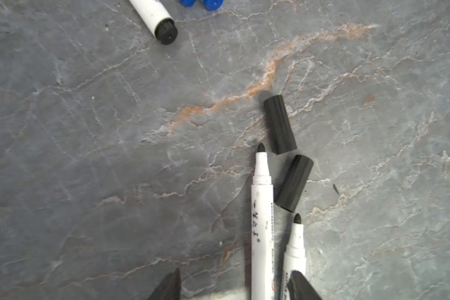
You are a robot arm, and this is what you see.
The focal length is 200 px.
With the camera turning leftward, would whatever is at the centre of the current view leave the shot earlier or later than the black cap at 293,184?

later

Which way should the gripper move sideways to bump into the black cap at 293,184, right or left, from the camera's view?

right

